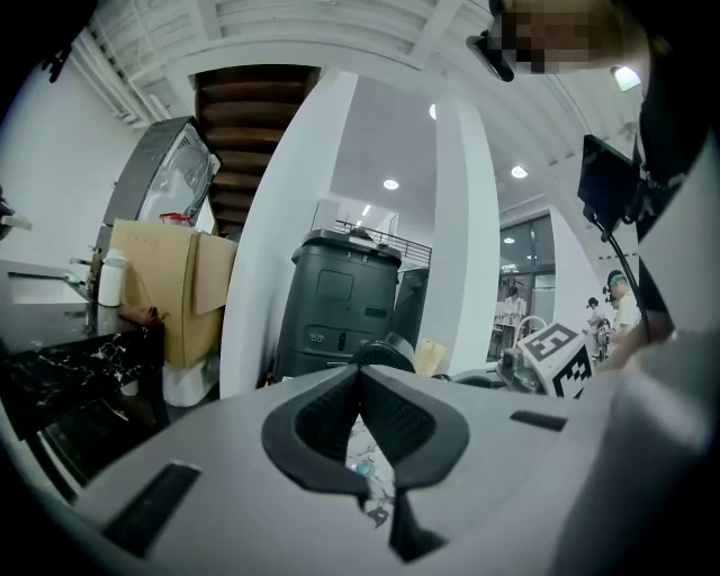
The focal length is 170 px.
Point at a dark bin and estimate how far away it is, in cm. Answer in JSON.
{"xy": [336, 303], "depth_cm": 75.5}
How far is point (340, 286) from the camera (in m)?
0.762
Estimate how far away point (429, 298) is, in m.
0.750
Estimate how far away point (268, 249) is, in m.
0.720
